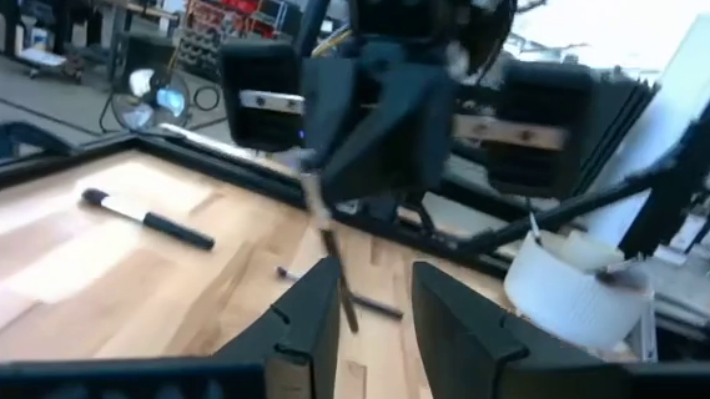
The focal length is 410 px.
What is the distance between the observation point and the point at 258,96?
0.724 ft

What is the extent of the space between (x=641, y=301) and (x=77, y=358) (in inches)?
20.27

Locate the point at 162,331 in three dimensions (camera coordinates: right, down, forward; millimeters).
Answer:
(-133, 91, 273)

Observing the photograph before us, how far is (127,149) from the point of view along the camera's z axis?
54.1 centimetres

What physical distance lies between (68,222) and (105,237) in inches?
1.45

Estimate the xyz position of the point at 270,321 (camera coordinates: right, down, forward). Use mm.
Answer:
(-15, 21, 69)

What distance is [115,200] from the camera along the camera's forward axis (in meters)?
0.404

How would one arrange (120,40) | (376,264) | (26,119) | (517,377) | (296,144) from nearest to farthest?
(517,377) < (296,144) < (376,264) < (26,119) < (120,40)

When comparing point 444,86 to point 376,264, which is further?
point 376,264

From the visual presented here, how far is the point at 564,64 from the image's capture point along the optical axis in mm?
177

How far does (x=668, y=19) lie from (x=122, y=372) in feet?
14.634

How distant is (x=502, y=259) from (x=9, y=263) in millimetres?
574

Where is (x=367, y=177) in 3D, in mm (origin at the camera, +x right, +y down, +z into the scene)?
(5, -8, 155)

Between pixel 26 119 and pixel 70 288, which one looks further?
pixel 26 119

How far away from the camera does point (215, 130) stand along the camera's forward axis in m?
3.358

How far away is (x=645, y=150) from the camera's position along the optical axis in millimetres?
3400

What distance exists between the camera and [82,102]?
3.123 meters

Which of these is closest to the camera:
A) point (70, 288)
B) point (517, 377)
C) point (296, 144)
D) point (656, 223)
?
point (517, 377)

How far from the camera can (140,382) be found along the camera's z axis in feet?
0.114

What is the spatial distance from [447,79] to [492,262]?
460 mm

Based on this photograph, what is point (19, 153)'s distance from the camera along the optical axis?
1.359ft

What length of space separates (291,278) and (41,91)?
3645 millimetres

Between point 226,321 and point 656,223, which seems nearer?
point 226,321
